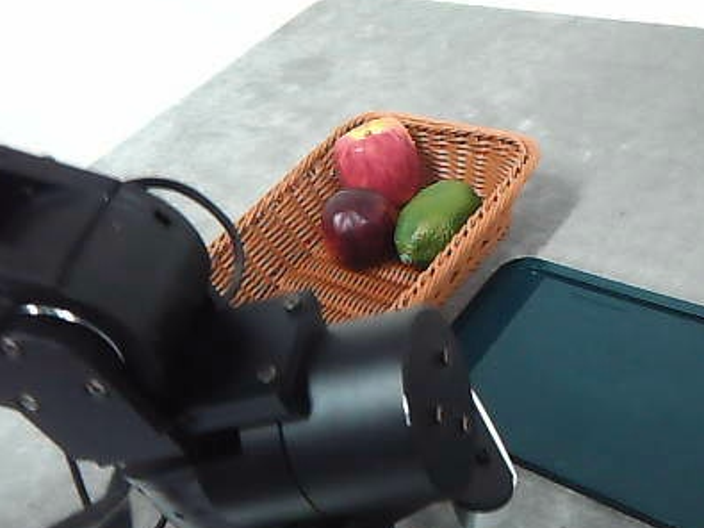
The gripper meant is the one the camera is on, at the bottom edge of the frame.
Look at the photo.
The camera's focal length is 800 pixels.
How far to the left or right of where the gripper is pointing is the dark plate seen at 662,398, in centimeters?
right by 14.7 cm
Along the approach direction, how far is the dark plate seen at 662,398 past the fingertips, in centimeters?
34.8 cm
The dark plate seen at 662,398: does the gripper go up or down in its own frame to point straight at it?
down
